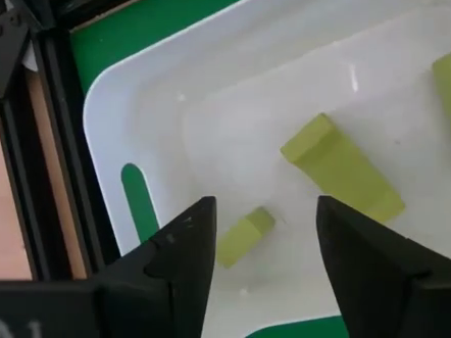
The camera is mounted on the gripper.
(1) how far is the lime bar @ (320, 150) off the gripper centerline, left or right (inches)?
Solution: Right: 1.3 inches
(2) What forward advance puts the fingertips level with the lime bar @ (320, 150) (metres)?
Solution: 0.068 metres
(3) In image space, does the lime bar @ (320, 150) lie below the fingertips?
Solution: No
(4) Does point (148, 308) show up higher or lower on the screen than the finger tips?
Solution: Lower
